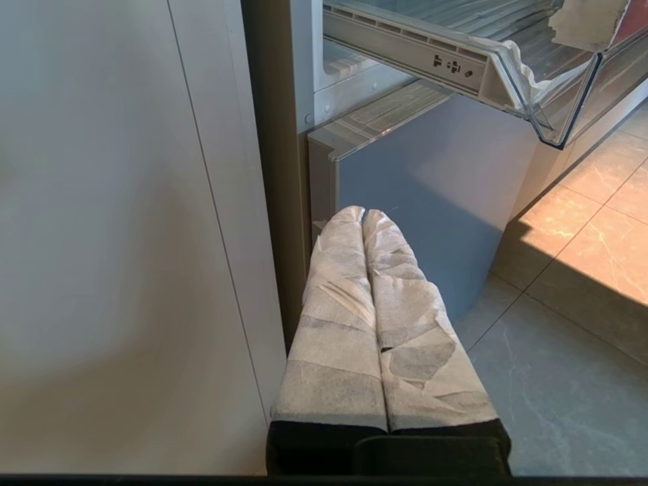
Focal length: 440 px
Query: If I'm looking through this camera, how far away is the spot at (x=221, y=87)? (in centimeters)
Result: 39.4 cm
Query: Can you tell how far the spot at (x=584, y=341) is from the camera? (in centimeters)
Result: 119.0 cm
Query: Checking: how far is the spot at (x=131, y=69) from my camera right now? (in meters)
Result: 0.328 m
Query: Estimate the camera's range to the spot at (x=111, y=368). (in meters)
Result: 0.477 m
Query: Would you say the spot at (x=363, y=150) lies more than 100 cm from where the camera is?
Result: no
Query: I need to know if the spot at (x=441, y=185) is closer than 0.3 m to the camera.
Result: no
